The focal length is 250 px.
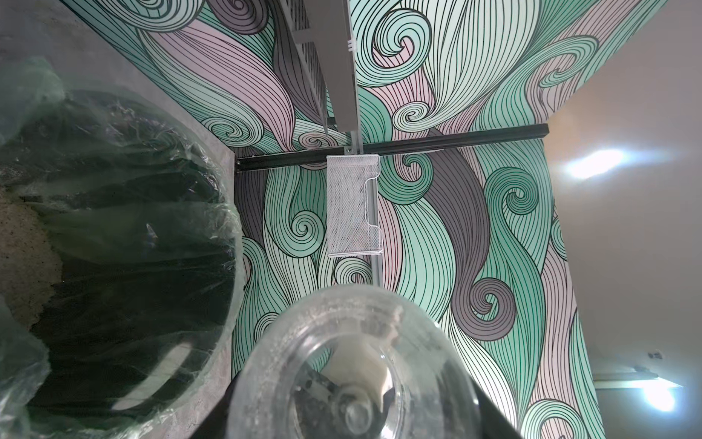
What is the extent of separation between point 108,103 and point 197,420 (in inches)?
24.39

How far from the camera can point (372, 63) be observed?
0.516m

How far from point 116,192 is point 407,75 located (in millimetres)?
534

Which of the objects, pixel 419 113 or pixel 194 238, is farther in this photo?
pixel 419 113

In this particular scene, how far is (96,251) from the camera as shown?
260mm

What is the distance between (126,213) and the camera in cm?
24.6

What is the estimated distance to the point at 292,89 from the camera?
0.577m

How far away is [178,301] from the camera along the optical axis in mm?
249

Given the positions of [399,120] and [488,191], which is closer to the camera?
[399,120]

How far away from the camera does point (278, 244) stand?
789 mm

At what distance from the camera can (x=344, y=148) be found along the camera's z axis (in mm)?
810

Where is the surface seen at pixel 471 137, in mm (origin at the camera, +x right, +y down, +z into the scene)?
(363, -231, 774)

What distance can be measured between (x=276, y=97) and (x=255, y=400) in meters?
0.628

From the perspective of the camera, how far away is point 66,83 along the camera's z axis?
12.7 cm

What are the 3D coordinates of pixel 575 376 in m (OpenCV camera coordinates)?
(0.598, 0.391, 0.667)

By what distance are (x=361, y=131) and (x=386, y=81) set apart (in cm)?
17.7

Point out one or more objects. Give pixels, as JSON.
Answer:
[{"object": "crinkly see-through liner", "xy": [121, 230]}]

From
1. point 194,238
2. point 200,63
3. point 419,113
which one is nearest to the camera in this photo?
point 194,238
